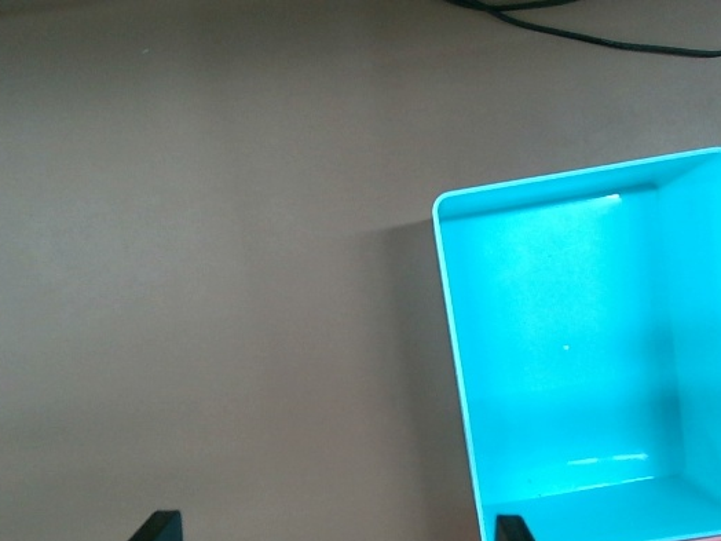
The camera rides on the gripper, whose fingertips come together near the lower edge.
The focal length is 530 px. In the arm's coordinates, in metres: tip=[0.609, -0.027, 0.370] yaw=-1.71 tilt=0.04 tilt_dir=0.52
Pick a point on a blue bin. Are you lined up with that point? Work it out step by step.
Blue bin: pixel (593, 282)
Spot straight below the gripper: (372, 359)
Offset right in the picture ≈ 0.219 m
Offset up in the picture ≈ 0.074 m
Picture right, in the arm's axes = (cos(yaw), sin(yaw)) = (cos(-1.71), sin(-1.71)) = (-0.139, -0.990)
Picture up, in the arm's axes = (-sin(yaw), cos(yaw)) = (0.990, -0.139)
Move = offset right × picture right + offset up × picture up = 0.219 × (-0.139, -0.990) + 0.074 × (0.990, -0.139) = (0.043, -0.227) m
New position = tip + move = (0.609, -0.027) + (0.043, -0.227) = (0.652, -0.254) m
Length of the move = √(0.043² + (-0.227)²) = 0.231 m
Lined up (within 0.02 m)? 0.231 ≥ 0.02, so no
